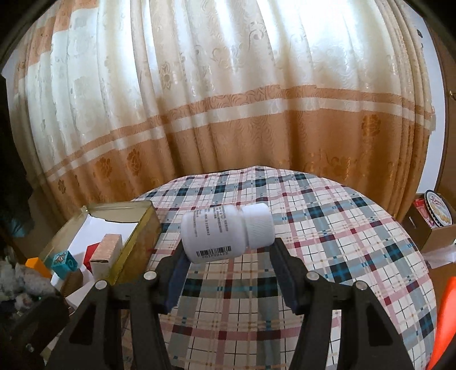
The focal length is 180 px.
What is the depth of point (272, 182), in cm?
33.0
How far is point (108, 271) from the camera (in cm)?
13.8
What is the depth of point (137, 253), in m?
0.194
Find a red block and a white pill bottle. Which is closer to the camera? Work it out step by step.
Red block: at (91, 248), depth: about 18.9 cm
White pill bottle: at (217, 233), depth: about 9.8 cm
Comparison: 9.8 < 18.9
Closer to the camera: white pill bottle
